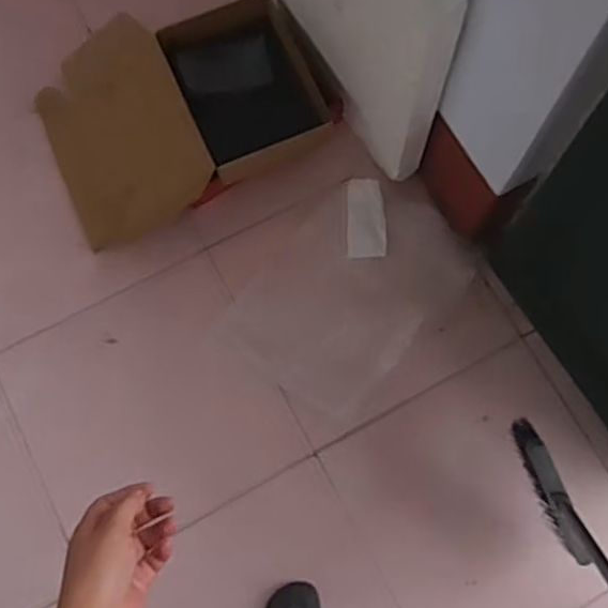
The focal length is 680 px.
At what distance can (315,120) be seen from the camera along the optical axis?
1.539 meters

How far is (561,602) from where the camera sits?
1358 millimetres

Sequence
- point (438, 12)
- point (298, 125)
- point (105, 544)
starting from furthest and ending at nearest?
point (298, 125), point (438, 12), point (105, 544)

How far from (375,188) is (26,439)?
3.047ft

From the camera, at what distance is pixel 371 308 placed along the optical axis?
1.525 metres

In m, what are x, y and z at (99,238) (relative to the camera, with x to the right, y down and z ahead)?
(-0.460, -0.149, 1.554)

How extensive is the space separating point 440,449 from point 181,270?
70.4 centimetres

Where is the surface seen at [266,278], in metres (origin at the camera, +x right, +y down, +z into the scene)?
(-0.084, -0.058, 1.557)

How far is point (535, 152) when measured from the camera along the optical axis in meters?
1.110

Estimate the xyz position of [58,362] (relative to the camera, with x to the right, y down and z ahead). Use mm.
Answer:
(-529, 126, 1498)

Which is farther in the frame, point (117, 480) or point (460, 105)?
point (117, 480)

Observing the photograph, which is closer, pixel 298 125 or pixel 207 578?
pixel 207 578

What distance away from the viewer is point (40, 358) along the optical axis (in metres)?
1.495

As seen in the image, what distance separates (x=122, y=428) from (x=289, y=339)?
40.5cm

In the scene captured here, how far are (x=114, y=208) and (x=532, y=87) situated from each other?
0.933 metres

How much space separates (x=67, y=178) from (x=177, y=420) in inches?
23.88

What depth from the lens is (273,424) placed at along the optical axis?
1.483 m

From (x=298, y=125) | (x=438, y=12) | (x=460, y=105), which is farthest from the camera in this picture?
(x=298, y=125)

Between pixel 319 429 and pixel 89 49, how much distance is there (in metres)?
1.007

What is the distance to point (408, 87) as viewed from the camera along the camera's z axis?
121.9 centimetres

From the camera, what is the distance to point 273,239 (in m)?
1.563

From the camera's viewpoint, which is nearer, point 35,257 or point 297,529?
point 297,529

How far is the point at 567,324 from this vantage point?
4.561 feet
